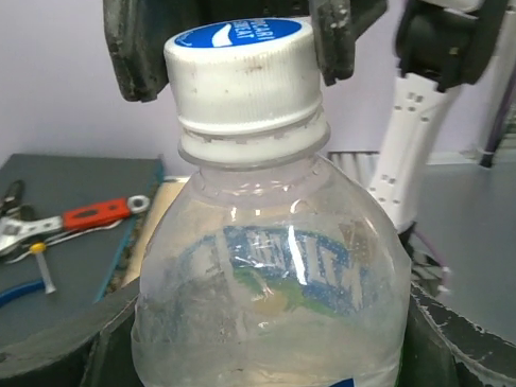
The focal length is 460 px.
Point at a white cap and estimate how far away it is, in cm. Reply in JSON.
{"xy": [244, 75], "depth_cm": 8.2}
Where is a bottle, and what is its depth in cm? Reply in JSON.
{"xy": [272, 303], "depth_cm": 9.0}
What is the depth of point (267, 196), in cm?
9.4
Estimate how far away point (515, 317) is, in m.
0.661
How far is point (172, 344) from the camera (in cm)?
9.4
